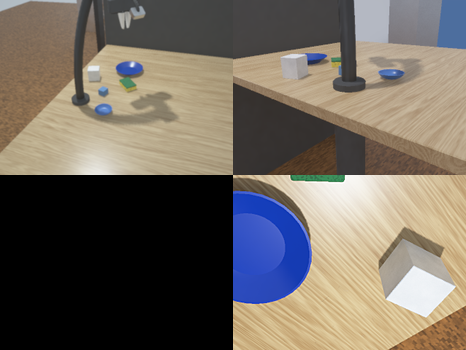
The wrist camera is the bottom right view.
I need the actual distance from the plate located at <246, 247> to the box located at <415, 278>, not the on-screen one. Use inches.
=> 8.6 inches
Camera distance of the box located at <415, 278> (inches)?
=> 16.2 inches
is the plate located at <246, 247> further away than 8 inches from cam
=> yes
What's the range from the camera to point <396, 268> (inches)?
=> 17.1 inches
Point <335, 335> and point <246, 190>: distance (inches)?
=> 10.5 inches
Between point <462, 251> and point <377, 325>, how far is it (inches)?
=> 6.6 inches
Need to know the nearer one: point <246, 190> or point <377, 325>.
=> point <246, 190>
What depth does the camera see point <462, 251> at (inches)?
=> 18.7 inches
